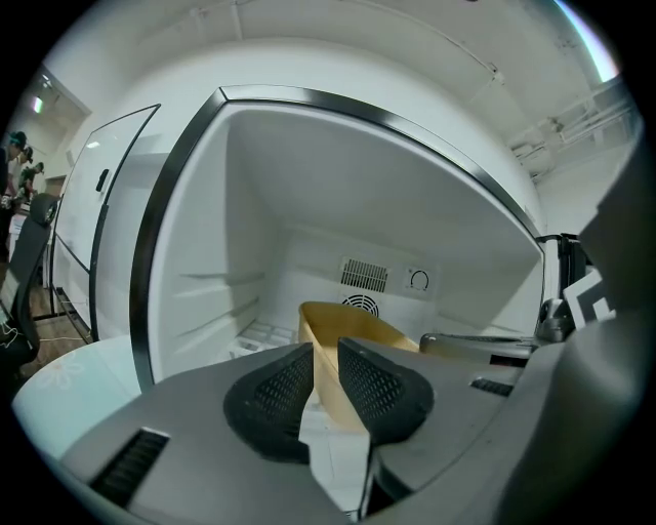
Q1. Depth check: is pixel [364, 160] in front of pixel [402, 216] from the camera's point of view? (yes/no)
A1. yes

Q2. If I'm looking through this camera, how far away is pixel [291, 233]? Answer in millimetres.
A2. 264 mm

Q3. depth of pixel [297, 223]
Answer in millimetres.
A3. 258 mm

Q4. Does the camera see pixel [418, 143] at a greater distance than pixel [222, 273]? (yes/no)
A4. no

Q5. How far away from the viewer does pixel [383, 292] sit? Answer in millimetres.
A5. 286 mm

